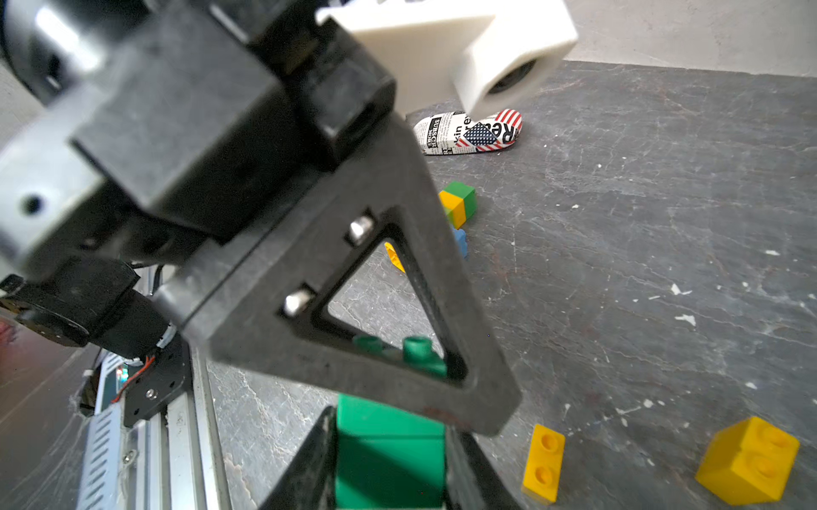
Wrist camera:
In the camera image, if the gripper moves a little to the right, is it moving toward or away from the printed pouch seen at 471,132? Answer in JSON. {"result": "toward"}
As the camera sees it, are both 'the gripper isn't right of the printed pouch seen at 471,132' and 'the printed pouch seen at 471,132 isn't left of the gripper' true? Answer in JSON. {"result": "yes"}
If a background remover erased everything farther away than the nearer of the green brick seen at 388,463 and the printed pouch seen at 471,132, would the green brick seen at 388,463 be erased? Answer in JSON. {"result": "no"}
